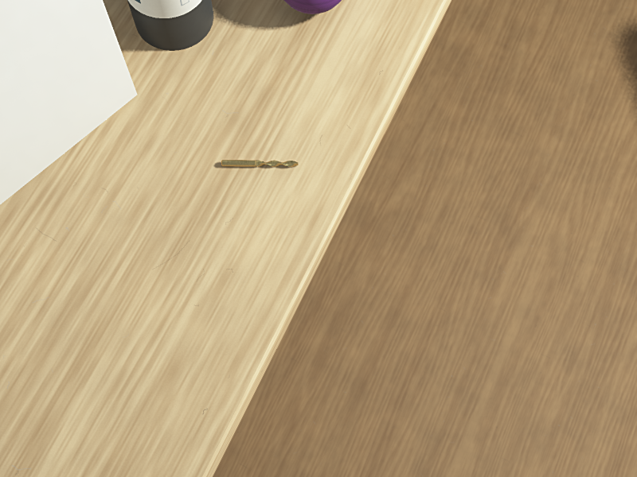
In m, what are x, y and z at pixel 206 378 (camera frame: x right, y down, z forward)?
(-0.072, 0.090, 0.517)

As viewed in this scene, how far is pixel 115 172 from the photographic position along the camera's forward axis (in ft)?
1.866

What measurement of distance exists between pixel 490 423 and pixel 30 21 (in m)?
1.085

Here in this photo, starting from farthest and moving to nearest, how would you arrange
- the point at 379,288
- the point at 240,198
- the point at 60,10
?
the point at 379,288, the point at 240,198, the point at 60,10

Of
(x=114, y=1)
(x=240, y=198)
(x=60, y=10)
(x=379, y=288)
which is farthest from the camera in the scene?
(x=379, y=288)

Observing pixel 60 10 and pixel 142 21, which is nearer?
pixel 60 10

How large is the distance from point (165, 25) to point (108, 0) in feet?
0.248

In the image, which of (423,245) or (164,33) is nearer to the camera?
(164,33)

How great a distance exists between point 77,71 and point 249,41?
143 mm

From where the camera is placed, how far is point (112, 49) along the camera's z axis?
53.1cm

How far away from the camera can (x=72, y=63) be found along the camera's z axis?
1.670 feet

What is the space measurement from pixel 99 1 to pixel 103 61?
0.052 metres

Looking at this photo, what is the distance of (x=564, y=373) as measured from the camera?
4.514 ft

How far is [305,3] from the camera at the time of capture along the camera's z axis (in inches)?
23.06

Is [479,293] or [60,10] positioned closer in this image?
[60,10]

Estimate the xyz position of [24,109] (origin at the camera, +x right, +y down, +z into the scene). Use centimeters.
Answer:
(-18.5, -8.1, 50.5)

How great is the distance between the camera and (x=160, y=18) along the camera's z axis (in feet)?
1.865

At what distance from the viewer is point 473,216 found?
147.7 centimetres

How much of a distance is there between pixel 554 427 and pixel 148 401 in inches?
39.13

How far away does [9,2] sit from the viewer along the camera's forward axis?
0.434 m

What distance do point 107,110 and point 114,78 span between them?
3.0 centimetres

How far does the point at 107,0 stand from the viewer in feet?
2.036

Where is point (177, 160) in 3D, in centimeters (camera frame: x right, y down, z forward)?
(-10.0, -5.5, 57.3)
